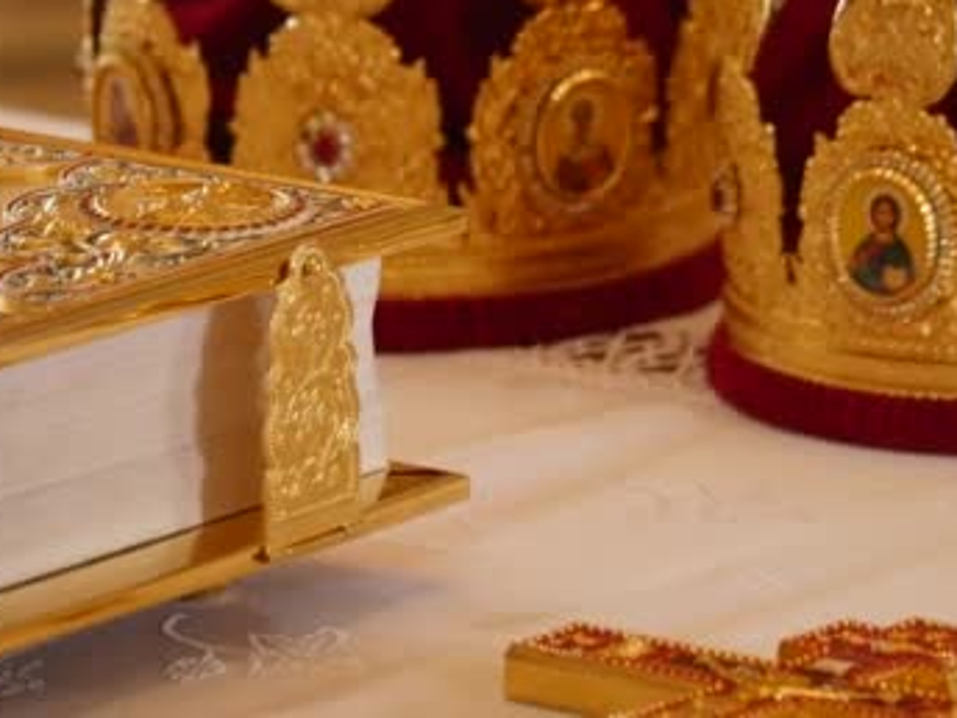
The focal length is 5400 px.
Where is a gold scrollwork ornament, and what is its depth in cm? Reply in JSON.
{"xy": [310, 407], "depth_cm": 148.4}
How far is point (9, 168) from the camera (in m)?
1.571
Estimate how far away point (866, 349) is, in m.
1.725
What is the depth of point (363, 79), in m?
1.840
